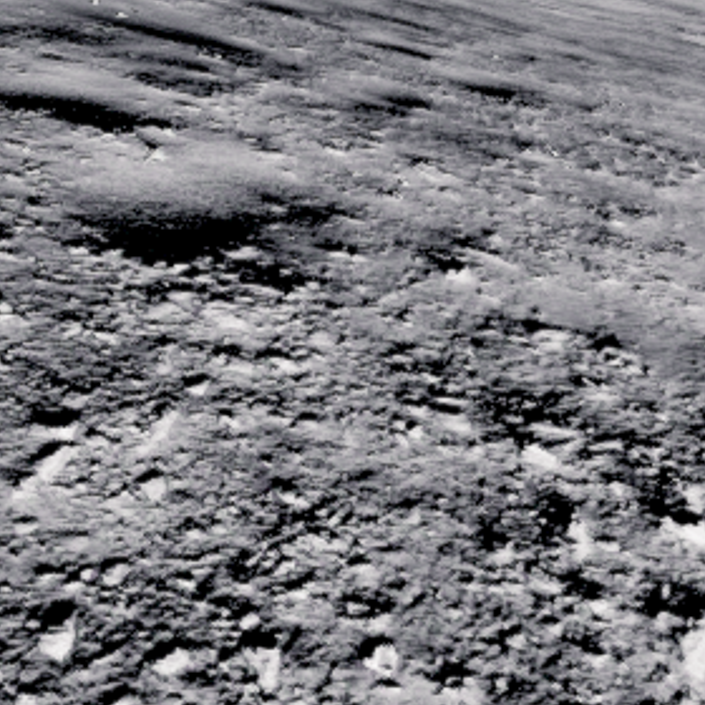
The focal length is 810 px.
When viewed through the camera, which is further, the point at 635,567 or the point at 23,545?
the point at 635,567

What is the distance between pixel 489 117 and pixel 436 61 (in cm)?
170

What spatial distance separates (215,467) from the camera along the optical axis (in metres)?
1.45

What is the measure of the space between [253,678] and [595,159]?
4084 millimetres

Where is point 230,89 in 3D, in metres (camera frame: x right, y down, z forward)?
(-0.60, -1.29, 3.76)

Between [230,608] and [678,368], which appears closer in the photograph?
[230,608]

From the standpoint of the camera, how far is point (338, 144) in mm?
3446

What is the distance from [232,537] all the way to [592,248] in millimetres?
2272

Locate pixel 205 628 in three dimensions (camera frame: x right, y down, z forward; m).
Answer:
(-0.21, 0.37, 1.16)

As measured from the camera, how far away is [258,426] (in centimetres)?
159

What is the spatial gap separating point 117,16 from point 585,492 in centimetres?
407

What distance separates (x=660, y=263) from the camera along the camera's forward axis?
3.27m

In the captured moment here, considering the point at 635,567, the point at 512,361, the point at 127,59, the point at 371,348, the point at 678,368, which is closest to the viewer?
the point at 635,567

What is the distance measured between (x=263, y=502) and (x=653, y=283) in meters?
2.08

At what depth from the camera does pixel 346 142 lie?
351 centimetres

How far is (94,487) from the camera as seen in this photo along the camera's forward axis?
4.29ft

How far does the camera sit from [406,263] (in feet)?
8.29

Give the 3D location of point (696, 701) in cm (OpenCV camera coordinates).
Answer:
(49, 50, 138)

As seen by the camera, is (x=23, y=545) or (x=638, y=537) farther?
(x=638, y=537)

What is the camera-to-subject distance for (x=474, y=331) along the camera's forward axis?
2.25m

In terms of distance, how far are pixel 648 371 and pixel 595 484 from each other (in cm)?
68

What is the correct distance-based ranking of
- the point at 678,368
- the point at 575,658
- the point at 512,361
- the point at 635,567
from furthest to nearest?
the point at 678,368 → the point at 512,361 → the point at 635,567 → the point at 575,658

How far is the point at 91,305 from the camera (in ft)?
5.76
